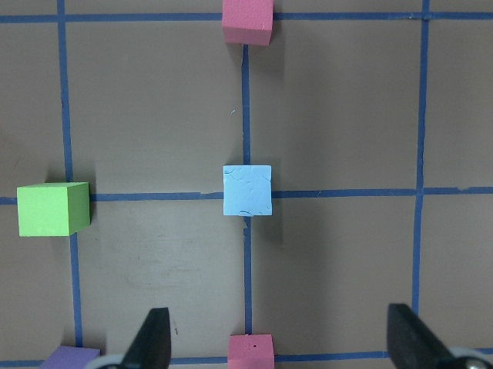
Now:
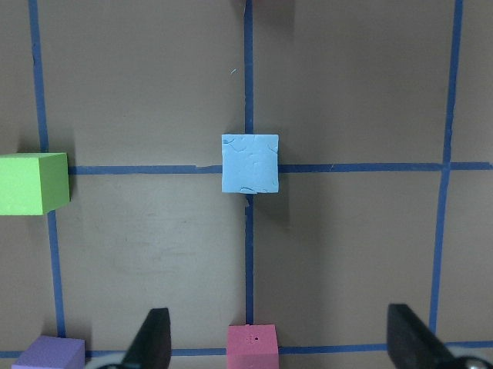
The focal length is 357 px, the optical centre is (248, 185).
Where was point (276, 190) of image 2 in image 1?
[270, 213]
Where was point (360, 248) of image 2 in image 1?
[346, 264]
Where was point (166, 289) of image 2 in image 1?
[174, 302]
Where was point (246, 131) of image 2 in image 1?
[244, 162]
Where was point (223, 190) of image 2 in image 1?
[224, 213]
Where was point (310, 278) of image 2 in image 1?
[302, 292]
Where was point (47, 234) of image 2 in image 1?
[69, 254]
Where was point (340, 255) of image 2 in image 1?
[329, 271]
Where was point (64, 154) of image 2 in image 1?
[87, 183]
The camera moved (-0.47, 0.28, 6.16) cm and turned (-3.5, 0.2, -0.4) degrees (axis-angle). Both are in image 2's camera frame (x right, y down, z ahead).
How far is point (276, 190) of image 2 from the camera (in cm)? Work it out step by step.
Same point in image 1: (270, 213)
Lens distortion: small
Corrected for the turn = (270, 213) rotated by (3.5, -0.2, 0.4) degrees = (269, 191)
Disparity in x = 269 - 276 = -7 px, too small to triangulate
Estimated depth ≈ 36.7 cm
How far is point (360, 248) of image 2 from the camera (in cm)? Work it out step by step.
Same point in image 1: (346, 264)
Lens distortion: small
Corrected for the turn = (346, 264) rotated by (3.5, -0.2, 0.4) degrees = (343, 242)
Disparity in x = 343 - 360 = -17 px
Pixels from centre = 343 - 248 = 95 px
Depth = (focal length · move right - pixels from centre · move ahead) / disparity = (357 · (-0.47) - 95 · 6.16) / (-17) = (-167.79 - 585.2) / (-17) = -752.99 / (-17) = 44.3 cm
